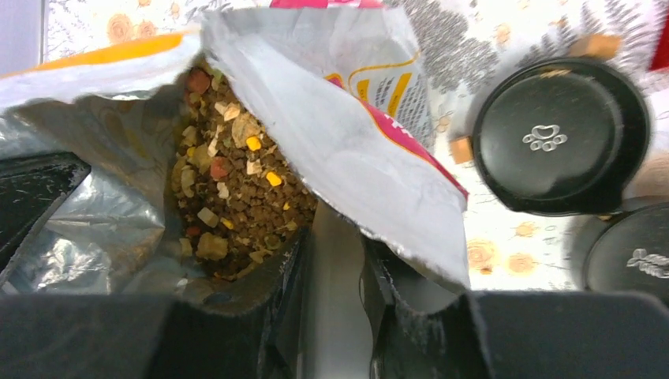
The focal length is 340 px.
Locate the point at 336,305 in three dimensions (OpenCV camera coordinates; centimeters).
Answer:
(0.0, 4.0, 12.0)

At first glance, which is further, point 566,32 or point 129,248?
point 566,32

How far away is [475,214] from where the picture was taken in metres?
0.353

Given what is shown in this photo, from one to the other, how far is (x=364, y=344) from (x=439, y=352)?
7.5 cm

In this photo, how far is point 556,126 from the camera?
29.6cm

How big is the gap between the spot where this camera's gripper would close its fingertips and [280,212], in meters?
0.103

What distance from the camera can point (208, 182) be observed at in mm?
257

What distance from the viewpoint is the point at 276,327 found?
6.8cm

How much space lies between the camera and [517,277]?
353 mm

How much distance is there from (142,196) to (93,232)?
0.115 ft

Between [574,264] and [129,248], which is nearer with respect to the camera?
[129,248]

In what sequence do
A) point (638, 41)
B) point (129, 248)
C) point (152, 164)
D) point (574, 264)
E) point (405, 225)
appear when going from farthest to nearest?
point (574, 264) > point (638, 41) > point (152, 164) > point (129, 248) > point (405, 225)

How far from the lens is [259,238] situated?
9.96 inches

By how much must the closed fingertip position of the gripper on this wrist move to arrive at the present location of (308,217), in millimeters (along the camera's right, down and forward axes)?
(-20, -1, 90)

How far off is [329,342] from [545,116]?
28.6cm

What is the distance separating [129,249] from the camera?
0.653 ft

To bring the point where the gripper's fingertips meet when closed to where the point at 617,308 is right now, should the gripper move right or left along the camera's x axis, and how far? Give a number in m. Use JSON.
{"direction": "right", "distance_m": 0.028}

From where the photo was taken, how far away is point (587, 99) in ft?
0.939

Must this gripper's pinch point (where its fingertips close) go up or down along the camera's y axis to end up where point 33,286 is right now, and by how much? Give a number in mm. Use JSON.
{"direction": "down", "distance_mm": 25}

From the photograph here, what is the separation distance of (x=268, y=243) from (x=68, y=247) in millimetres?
118

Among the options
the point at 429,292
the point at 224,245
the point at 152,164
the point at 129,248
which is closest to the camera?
the point at 429,292

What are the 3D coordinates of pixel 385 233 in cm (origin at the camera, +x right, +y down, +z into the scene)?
(1.3, 1.1, 9.6)

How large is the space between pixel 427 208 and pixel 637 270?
12.20 inches

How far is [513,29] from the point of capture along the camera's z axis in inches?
12.29

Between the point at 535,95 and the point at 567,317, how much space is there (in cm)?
31.9

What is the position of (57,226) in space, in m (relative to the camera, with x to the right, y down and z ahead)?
(-0.143, 0.017, 0.172)

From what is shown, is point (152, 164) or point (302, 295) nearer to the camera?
point (302, 295)
